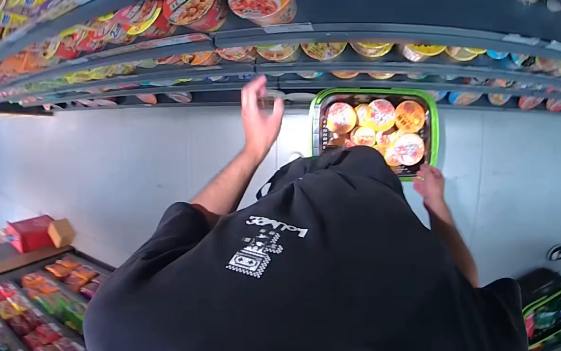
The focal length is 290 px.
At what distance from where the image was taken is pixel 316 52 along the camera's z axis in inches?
29.37

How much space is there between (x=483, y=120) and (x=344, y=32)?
4.214ft

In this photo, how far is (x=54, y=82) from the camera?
1.048 m

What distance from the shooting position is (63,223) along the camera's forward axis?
7.241ft

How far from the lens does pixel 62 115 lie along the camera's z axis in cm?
216.2

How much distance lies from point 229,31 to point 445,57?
0.624 meters

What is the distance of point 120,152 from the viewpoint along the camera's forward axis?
193.4cm

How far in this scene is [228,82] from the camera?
124.7 centimetres

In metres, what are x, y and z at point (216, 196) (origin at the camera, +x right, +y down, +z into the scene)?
(-0.120, 0.041, 0.533)

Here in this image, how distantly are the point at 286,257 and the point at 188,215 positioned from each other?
8.79 inches

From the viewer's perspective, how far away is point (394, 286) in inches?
9.37

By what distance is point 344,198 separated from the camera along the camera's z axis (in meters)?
0.385

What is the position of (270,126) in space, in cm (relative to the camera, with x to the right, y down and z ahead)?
(-2.1, -10.0, 57.9)

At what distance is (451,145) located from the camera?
1.429m

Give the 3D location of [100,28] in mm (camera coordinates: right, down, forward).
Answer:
(-465, -357, 563)

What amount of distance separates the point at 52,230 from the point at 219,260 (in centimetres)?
280.6
